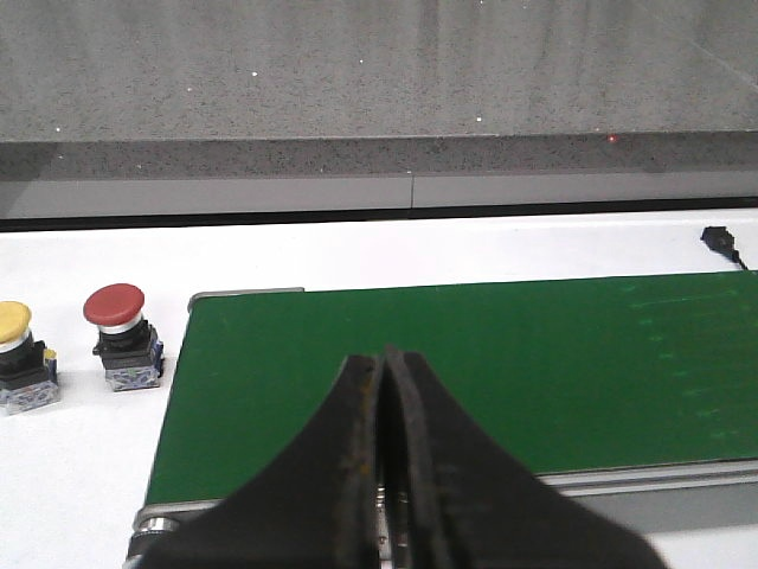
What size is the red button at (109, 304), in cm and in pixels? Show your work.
Real size ~ 3.8 cm
Edge pixels: (84, 304), (142, 304)
Size in pixels = 142 - 84 = 58 px
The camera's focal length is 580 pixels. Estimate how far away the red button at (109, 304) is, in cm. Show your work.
Depth = focal length * real size / size in pixels = 580 * 3.8 / 58 = 38.0 cm
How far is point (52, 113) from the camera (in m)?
0.563
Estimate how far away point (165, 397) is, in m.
0.423
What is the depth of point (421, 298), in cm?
40.3
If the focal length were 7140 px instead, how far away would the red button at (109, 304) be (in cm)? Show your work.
Depth = focal length * real size / size in pixels = 7140 * 3.8 / 58 = 467.8 cm
